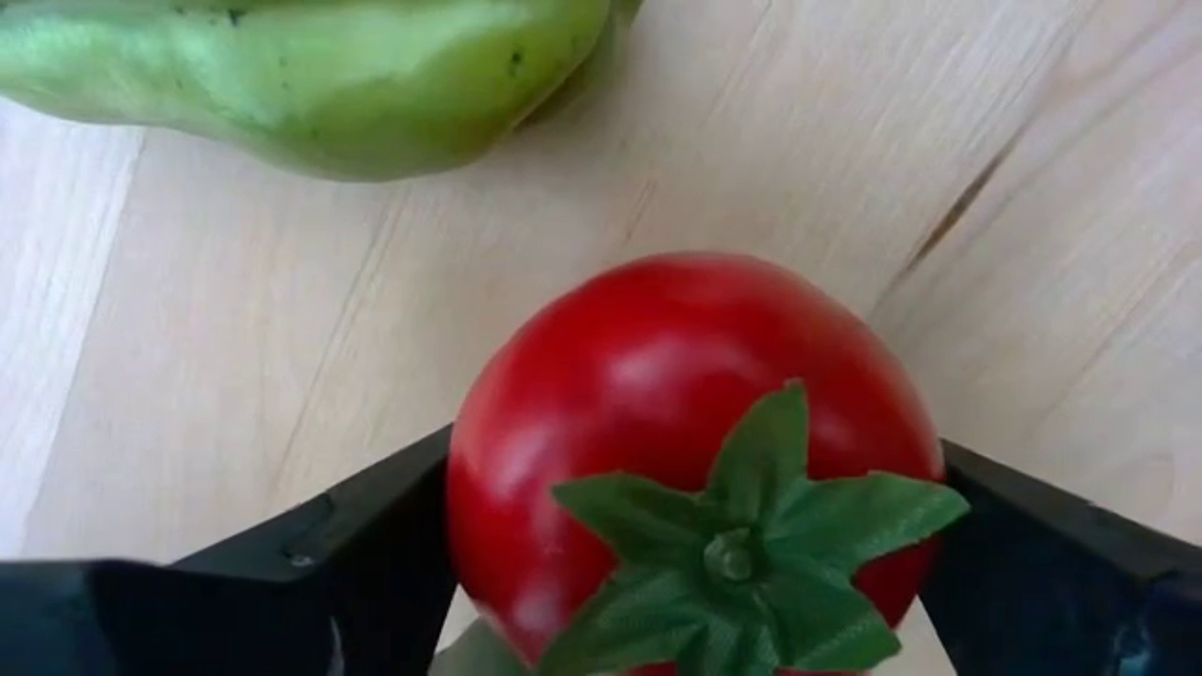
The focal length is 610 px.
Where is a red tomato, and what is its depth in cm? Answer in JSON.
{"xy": [615, 391], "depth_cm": 7.0}
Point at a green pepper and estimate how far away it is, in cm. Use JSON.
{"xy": [369, 91], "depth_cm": 6.6}
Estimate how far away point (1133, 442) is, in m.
0.13
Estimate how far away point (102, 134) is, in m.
0.11
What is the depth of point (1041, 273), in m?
0.12
